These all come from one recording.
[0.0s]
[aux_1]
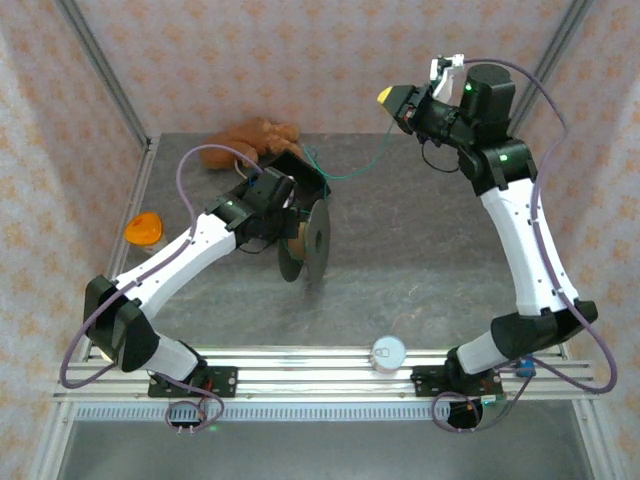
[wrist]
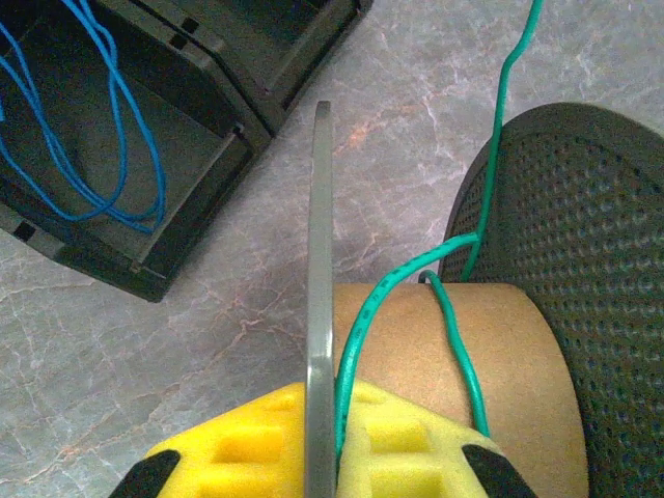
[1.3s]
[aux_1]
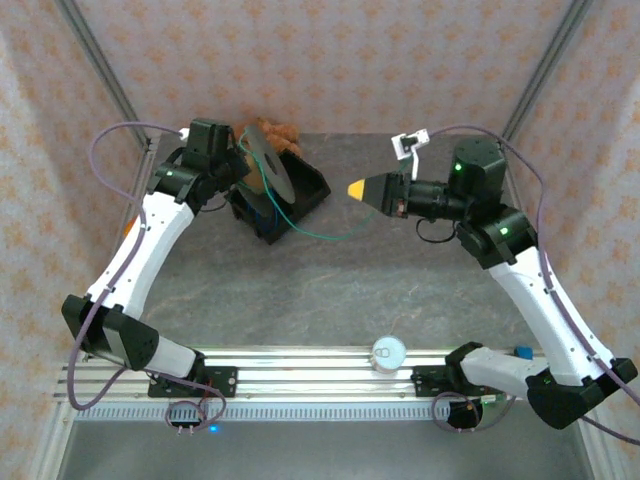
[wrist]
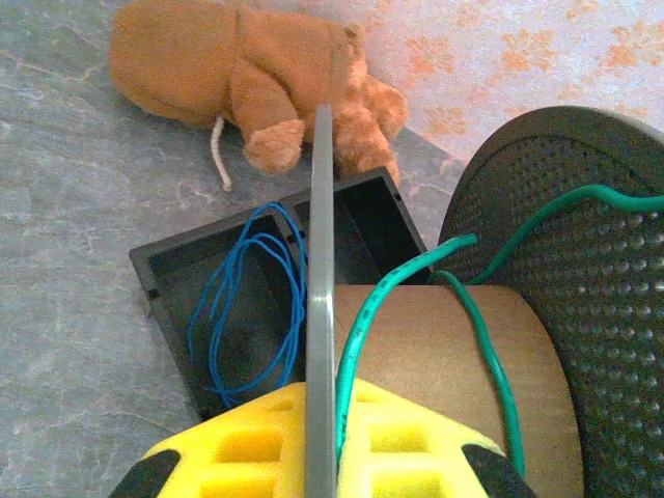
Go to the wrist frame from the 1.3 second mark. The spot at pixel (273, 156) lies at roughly 34 cm from the camera.
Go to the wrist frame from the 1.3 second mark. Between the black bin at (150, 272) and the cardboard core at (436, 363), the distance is 22 cm.
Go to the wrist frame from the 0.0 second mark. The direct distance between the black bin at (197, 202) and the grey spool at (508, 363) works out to 18 cm.
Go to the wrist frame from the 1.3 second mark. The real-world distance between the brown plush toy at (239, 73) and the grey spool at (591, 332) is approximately 31 cm.
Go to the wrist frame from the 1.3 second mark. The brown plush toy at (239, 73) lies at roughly 33 cm from the camera.
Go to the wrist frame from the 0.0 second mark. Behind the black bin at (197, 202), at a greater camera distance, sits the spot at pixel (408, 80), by 7 cm.
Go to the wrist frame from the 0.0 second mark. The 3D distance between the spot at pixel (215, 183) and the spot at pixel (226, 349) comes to 11 cm.
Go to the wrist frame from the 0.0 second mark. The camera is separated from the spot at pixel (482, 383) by 11 cm.
